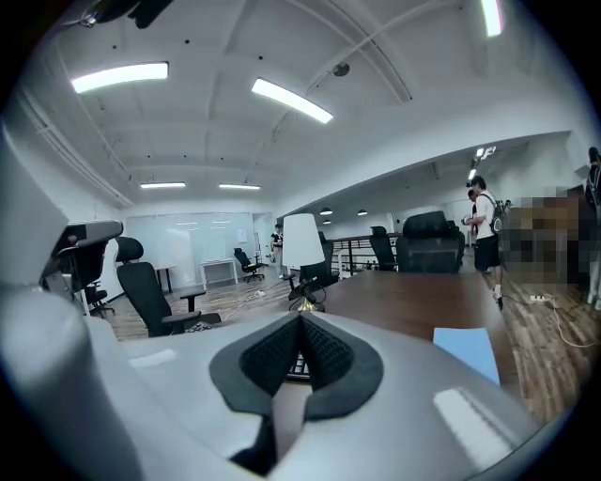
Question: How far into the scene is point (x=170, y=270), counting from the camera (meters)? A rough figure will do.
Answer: About 3.6 m

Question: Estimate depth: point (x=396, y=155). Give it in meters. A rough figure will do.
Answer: About 2.1 m

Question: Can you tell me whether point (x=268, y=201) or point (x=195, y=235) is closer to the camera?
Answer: Point (x=195, y=235)

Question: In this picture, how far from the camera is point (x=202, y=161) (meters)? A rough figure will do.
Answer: About 3.4 m

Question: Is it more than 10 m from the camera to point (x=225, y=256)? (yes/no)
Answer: No

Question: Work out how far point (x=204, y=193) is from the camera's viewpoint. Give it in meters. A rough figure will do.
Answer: About 4.4 m

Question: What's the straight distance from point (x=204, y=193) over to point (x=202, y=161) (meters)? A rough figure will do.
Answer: About 1.3 m

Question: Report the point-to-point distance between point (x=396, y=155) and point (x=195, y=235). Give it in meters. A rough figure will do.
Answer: About 5.9 m

